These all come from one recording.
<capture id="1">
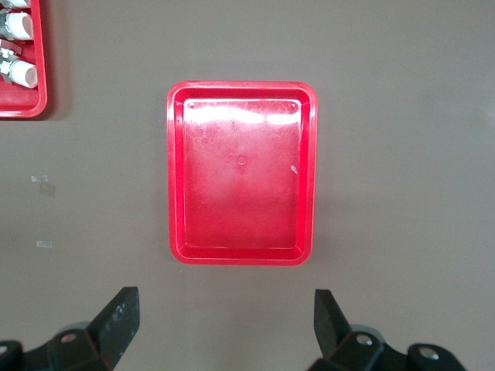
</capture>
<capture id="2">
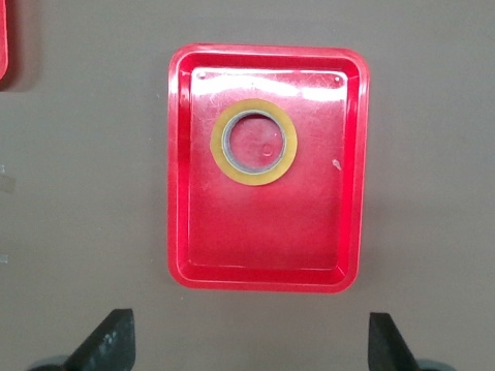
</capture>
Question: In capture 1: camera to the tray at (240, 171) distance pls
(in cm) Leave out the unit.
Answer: 56.7

